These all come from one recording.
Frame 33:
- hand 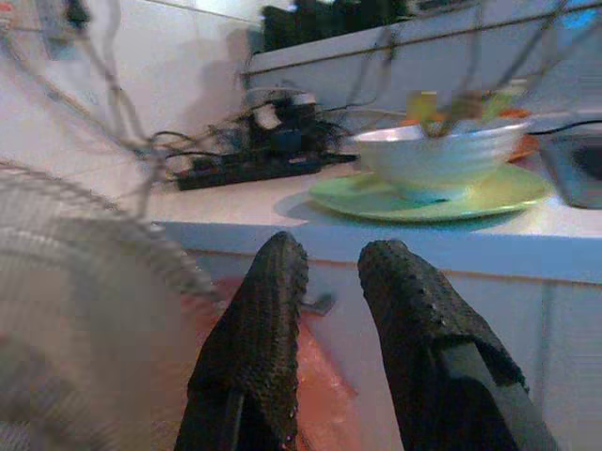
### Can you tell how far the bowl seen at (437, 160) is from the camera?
0.315 m

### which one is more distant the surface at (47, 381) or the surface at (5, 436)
the surface at (47, 381)

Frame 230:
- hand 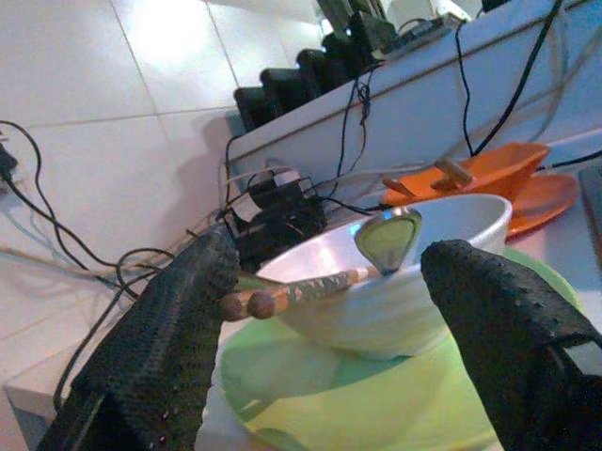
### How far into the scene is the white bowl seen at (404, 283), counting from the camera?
0.162 m

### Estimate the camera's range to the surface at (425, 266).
0.114 m

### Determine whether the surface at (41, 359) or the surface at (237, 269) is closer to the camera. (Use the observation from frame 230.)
the surface at (237, 269)

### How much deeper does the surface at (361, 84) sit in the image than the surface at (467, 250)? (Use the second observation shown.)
0.535 m

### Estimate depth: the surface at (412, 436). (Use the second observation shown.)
0.157 m

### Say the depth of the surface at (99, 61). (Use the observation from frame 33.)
0.621 m

